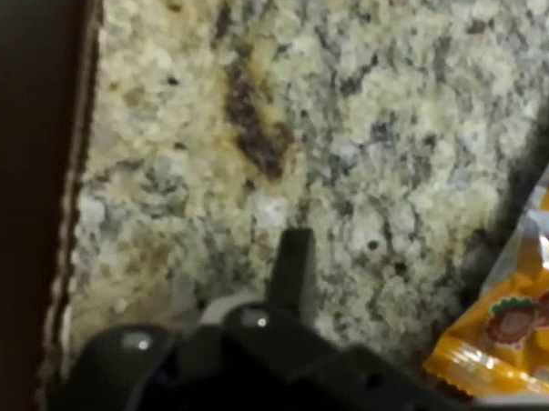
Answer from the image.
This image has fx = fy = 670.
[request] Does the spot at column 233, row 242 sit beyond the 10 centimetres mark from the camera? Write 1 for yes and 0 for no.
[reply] 1
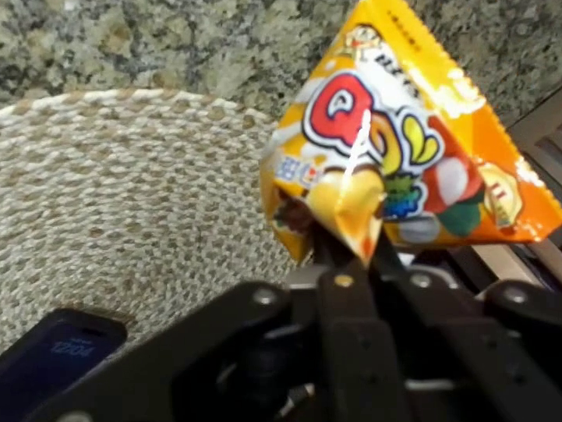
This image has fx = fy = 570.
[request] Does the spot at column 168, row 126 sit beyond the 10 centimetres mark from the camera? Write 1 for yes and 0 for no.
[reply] 1
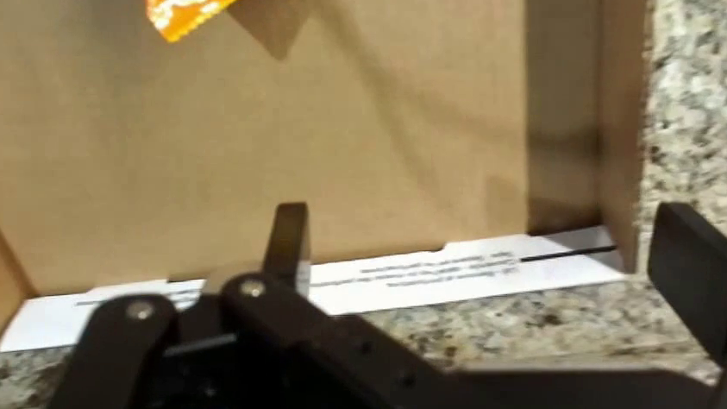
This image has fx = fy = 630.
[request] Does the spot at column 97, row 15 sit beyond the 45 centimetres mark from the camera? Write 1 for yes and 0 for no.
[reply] 0
